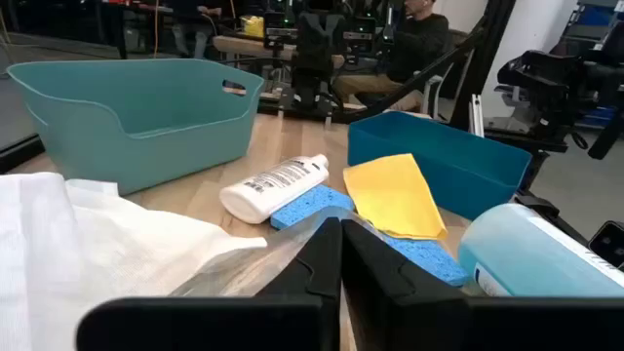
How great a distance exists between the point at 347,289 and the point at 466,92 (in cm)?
73.1

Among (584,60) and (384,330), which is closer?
(384,330)

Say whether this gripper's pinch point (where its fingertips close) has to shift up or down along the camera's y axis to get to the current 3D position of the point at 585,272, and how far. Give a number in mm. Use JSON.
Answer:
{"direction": "down", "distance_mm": 51}

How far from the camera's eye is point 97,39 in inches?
163.81

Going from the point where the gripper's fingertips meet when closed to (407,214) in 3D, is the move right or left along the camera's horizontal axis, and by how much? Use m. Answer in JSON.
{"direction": "right", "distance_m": 0.100}

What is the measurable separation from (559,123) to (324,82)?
567 millimetres

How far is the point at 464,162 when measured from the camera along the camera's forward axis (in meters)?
0.578

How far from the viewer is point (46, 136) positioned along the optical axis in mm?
345

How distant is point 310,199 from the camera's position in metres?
0.392

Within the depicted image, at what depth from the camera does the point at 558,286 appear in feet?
0.769

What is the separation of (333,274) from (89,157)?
36.5 centimetres

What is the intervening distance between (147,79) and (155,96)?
0.028 meters

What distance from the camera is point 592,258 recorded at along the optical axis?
0.796ft

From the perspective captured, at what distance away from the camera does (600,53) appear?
62.2 cm

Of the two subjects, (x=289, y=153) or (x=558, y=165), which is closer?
(x=289, y=153)

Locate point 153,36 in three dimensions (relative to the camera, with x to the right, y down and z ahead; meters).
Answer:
(-2.015, -1.783, 3.932)

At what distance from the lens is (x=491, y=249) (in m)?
0.286

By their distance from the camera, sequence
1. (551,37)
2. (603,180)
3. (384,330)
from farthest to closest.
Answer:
(551,37)
(603,180)
(384,330)

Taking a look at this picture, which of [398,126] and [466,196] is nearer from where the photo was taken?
[466,196]

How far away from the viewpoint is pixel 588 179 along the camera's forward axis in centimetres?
292.7

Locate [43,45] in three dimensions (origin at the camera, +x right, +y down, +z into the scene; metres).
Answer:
(-3.406, -1.676, 3.933)

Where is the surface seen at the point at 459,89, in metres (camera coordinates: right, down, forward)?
(0.336, -0.206, 0.725)

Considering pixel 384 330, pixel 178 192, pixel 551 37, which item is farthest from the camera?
pixel 551 37

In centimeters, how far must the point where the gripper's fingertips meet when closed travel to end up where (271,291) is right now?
5.3

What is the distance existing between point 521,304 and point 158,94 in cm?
58.4

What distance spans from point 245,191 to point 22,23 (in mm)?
5570

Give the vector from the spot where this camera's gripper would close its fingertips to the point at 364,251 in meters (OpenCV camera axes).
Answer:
(0.002, -0.001, -0.031)
